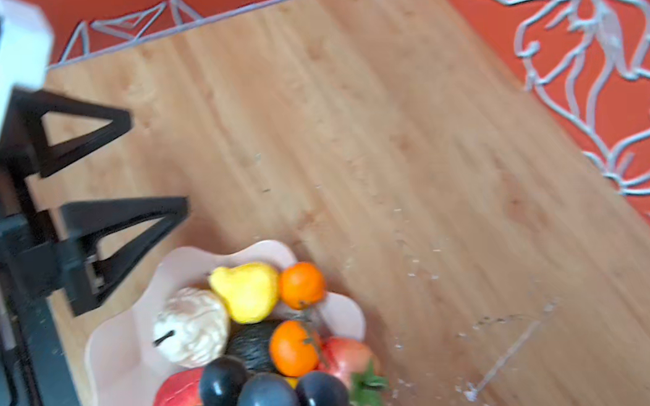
<question>How far does the beige fruit located at x=192, y=325 lie from the point of view of this shot?
Options: 0.601 metres | 0.318 metres</question>
<answer>0.318 metres</answer>
<question>Say how far the beige fruit located at x=192, y=325 is from the strawberry located at x=350, y=361.
Options: 0.131 metres | 0.090 metres</question>
<answer>0.131 metres</answer>
<question>How far off is the dark avocado located at x=252, y=344 from whoever took this picture?
Options: 0.612 metres | 0.362 metres | 0.215 metres</question>
<answer>0.362 metres</answer>
<question>Depth reading at the yellow lemon located at x=246, y=290?
Options: 0.184 metres | 1.391 metres | 0.361 metres | 0.709 metres</question>
<answer>0.361 metres</answer>
